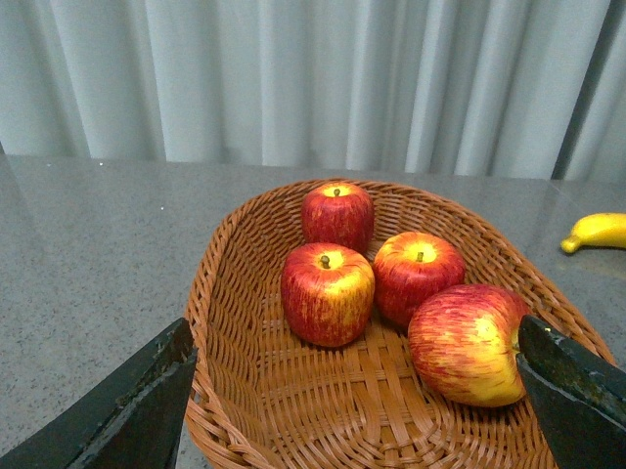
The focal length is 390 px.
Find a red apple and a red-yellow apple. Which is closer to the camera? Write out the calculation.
Red apple: pixel (327, 278), depth ~ 26.3 cm
Red-yellow apple: pixel (464, 329), depth ~ 21.6 cm
Comparison: 21.6 < 26.3
Closer to the camera: red-yellow apple
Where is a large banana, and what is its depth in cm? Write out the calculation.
Pixel: (597, 229)
Edge pixels: (591, 214), (594, 245)
Size in the image = sqrt((594 - 591)**2 + (245 - 214)**2) = 31 px
True size ~ 3.6 cm
Depth = focal length * true size / size in the image = 390 * 3.6 / 31 = 45.3 cm
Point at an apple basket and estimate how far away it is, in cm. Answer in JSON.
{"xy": [279, 401], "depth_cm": 24.6}
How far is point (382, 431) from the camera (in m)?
0.228
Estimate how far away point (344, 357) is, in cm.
27.9
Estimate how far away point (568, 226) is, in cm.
49.3
